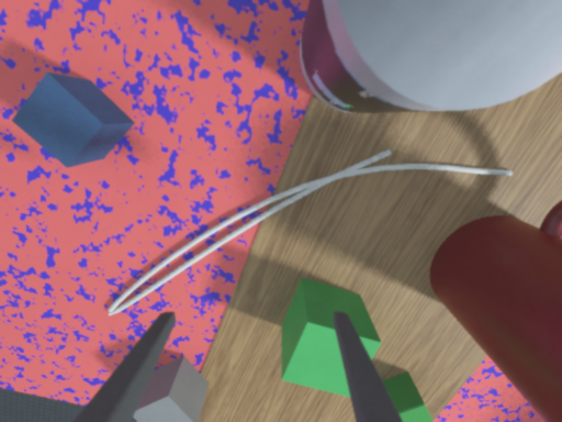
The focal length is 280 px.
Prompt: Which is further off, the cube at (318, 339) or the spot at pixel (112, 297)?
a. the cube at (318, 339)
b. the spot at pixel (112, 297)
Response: b.

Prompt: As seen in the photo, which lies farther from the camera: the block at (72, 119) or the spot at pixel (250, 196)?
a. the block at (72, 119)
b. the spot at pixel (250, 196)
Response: b.

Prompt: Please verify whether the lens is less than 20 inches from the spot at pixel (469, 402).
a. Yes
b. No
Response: a.

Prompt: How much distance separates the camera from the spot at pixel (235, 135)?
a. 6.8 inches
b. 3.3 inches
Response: a.

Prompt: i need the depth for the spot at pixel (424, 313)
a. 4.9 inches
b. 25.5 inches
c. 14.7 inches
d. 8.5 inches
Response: d.

